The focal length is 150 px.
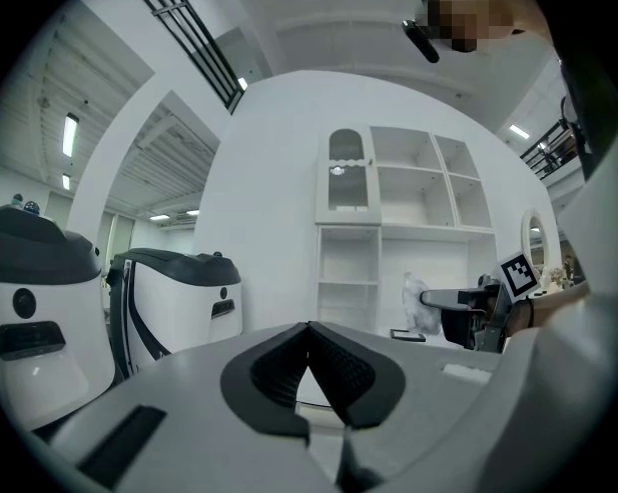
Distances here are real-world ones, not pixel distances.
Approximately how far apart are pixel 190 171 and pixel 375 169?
10.277 feet

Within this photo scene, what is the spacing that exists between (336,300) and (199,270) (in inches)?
27.77

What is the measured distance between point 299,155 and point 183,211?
4363mm

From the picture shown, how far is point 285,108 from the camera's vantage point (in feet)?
4.06

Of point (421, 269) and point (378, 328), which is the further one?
point (421, 269)

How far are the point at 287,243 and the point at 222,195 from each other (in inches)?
30.77

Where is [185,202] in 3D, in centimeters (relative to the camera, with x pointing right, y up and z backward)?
(-314.3, 111.9, -314.1)

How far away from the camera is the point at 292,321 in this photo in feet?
2.86

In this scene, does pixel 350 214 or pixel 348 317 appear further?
pixel 348 317

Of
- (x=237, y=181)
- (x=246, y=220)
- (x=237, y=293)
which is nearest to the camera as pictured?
(x=237, y=293)

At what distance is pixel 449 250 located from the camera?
745 mm

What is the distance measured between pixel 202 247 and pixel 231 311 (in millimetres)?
763

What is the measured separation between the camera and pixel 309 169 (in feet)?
3.36

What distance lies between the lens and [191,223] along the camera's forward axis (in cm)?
370.4

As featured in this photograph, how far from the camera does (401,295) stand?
769 millimetres

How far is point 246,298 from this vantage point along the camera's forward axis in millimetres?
963

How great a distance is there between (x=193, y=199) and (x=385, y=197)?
13.323ft

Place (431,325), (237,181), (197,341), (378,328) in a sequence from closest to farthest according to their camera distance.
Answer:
(431,325)
(197,341)
(378,328)
(237,181)

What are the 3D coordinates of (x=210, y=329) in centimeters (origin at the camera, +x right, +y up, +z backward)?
(-40.2, -34.3, -51.2)

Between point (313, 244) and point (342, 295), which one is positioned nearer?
point (342, 295)

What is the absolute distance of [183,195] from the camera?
120.95 inches

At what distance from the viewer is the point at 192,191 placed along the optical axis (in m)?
2.92

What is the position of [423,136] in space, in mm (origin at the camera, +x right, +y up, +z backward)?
(725, 699, -689)
